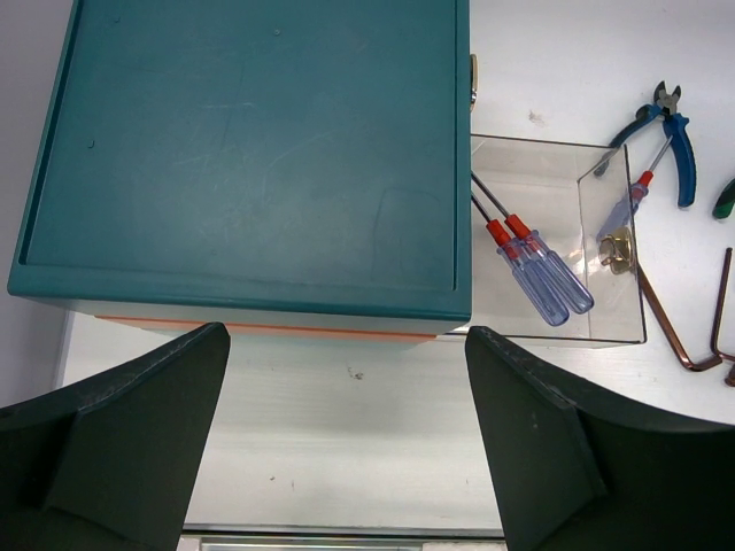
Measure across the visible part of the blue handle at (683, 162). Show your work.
Real size ≈ 10.5 cm
Edge pixels: (674, 114), (691, 203)
Apparent size = √((691 - 674)² + (203 - 114)²) = 91 px
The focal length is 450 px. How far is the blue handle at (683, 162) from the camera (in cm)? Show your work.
Depth = focal length · real size / apparent size = 450 · 10.5 / 91 = 51.9 cm
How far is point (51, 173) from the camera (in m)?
0.223
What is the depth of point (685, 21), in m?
0.552
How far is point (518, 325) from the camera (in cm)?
45.7
